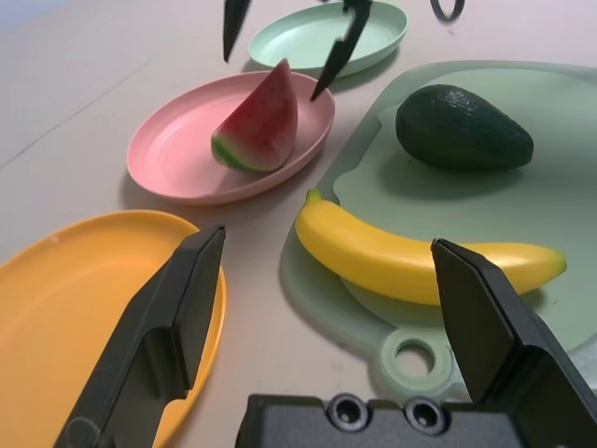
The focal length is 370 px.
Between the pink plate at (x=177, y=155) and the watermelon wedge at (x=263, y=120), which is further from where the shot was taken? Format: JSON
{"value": "pink plate"}
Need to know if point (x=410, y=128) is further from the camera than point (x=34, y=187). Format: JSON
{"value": false}
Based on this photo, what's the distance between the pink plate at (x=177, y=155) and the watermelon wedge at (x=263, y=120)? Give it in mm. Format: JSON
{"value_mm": 115}
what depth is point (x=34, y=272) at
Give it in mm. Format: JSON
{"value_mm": 255}
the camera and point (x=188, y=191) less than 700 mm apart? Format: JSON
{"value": true}
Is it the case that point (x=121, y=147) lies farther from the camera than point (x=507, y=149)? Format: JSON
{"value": true}
